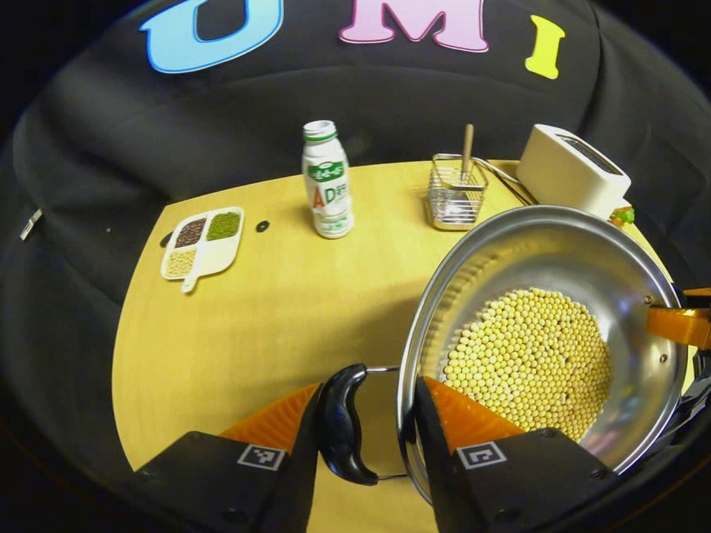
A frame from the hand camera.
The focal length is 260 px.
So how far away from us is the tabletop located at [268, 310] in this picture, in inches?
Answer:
13.7 inches
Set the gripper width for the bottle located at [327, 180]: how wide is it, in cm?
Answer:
5.9 centimeters
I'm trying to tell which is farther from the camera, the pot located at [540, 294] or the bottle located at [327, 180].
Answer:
The bottle
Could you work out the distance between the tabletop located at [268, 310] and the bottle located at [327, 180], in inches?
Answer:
8.5 inches
